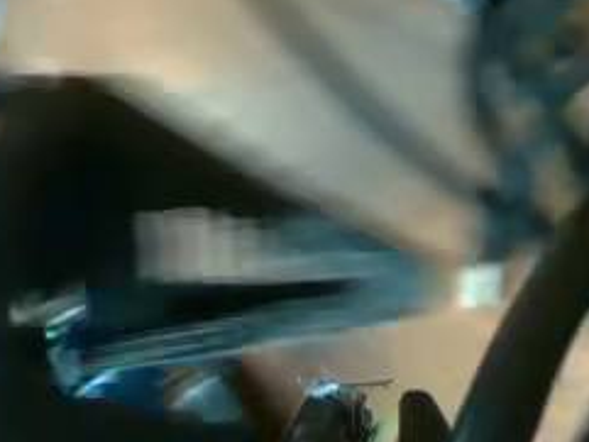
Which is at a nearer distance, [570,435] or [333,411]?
[333,411]

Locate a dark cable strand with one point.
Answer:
[558, 301]

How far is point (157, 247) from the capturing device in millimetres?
163

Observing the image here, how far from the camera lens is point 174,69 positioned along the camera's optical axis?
43.6cm

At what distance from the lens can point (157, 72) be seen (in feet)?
1.53

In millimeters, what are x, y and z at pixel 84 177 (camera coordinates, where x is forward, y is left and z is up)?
(152, 38, 8)

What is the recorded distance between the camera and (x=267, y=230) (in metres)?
0.16

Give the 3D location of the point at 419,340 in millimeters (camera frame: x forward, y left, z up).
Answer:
(297, -47, -44)

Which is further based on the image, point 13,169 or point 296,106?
point 296,106

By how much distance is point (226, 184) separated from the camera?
0.506 feet

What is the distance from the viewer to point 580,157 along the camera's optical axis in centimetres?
18.0

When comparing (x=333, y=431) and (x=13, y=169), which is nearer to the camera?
(x=333, y=431)

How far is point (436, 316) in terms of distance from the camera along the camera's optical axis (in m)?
0.28

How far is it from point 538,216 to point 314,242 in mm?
73

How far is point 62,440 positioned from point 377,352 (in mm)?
242

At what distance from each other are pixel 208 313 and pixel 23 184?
2.06 inches

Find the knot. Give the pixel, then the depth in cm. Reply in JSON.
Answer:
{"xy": [538, 35], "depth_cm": 17.7}

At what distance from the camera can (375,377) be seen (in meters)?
0.35

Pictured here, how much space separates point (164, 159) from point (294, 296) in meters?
0.04
